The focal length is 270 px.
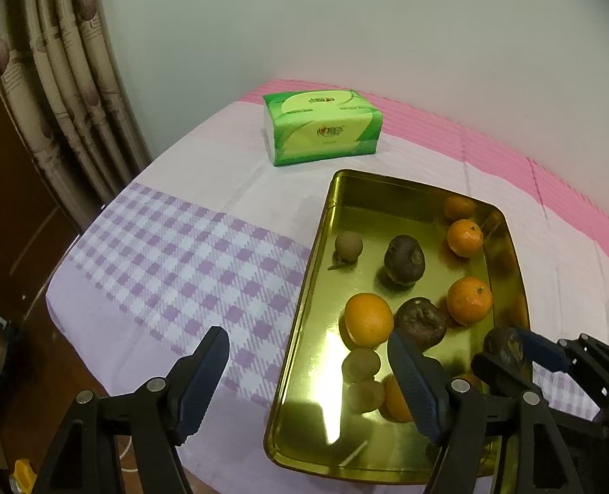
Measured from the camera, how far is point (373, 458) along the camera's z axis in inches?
5.40

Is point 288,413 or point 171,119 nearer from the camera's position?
point 288,413

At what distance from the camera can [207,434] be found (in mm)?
148

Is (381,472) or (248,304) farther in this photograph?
(248,304)

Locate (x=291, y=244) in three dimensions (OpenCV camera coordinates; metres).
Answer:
(-0.011, -0.002, 0.243)

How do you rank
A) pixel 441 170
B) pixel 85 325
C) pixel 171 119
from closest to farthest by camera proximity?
pixel 85 325
pixel 441 170
pixel 171 119

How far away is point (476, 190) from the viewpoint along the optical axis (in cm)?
30.0

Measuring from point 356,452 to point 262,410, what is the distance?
0.073 metres

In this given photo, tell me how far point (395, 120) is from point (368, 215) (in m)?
0.242

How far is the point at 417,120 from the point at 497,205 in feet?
0.690

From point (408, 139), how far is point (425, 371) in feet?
1.211

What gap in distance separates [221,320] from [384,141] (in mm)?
319

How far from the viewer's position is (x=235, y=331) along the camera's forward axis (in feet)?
0.640

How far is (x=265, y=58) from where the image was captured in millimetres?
486

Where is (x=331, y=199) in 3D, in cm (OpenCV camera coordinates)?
(2.3, -4.1, 22.8)

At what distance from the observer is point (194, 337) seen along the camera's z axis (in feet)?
0.627

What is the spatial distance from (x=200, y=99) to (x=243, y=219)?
603 mm

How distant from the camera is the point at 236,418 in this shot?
6.17 inches

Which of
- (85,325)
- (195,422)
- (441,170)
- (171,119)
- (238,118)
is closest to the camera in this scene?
(195,422)

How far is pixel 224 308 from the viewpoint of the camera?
8.14 inches

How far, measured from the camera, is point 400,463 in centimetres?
13.3

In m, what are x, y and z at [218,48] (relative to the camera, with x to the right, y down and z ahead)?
(-0.207, -0.485, 0.494)
